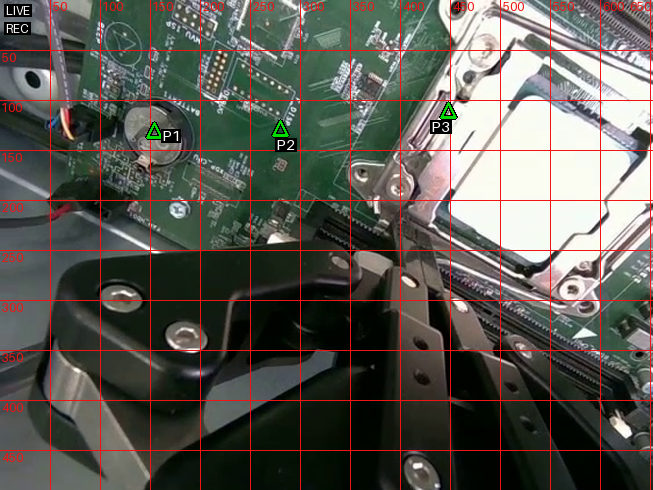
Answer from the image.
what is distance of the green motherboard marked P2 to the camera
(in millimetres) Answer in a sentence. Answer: Seen from the camera, the green motherboard marked P2 lies at a depth of 149 mm.
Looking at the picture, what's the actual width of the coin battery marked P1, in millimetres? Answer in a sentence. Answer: Width-wise, the coin battery marked P1 comes in at 22 mm.
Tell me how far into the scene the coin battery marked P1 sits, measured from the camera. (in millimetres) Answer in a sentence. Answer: The depth of the coin battery marked P1 is 149 mm.
